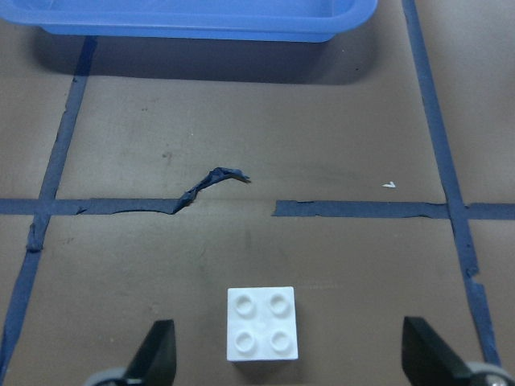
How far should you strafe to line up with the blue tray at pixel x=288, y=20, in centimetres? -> right: 0.6
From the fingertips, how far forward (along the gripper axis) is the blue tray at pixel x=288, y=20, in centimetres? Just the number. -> 9.3
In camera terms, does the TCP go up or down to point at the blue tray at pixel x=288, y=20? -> up
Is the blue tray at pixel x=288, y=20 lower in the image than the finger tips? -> no
